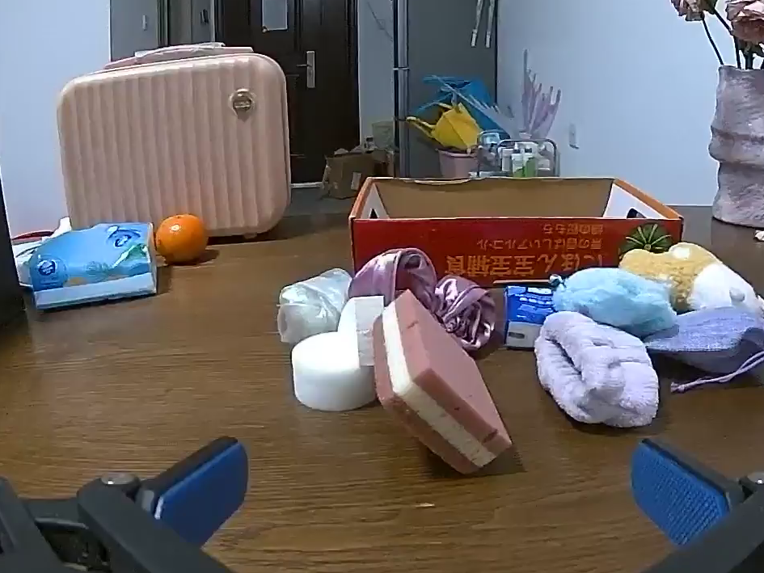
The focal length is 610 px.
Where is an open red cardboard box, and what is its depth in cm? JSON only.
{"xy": [510, 247], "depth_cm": 57.2}
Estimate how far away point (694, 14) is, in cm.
80.6
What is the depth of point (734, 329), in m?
0.390
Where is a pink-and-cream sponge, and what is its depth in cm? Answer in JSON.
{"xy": [441, 389], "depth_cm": 29.3}
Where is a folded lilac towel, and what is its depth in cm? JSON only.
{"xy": [599, 372], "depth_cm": 34.1}
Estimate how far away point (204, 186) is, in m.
0.713
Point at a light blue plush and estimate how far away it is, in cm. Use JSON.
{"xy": [615, 301], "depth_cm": 39.6}
